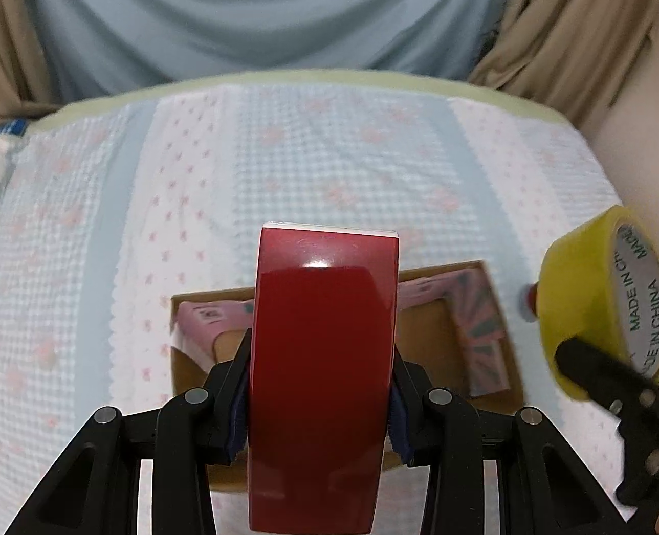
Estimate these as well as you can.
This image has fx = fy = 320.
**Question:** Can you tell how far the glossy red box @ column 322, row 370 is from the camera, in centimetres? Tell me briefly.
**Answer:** It's about 9.0 cm away.

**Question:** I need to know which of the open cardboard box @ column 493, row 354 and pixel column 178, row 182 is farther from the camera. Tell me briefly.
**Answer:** Pixel column 178, row 182 is the more distant one.

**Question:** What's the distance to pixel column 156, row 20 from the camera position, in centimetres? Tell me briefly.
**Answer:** The depth is 50.4 cm.

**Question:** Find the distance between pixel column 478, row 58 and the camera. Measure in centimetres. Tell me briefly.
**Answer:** About 74.4 cm.

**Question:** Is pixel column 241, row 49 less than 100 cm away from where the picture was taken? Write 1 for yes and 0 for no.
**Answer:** 1

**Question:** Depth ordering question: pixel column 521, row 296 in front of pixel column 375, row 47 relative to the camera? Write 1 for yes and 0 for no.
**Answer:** 1

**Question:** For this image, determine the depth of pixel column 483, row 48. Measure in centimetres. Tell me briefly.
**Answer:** Pixel column 483, row 48 sits about 71.2 cm away.

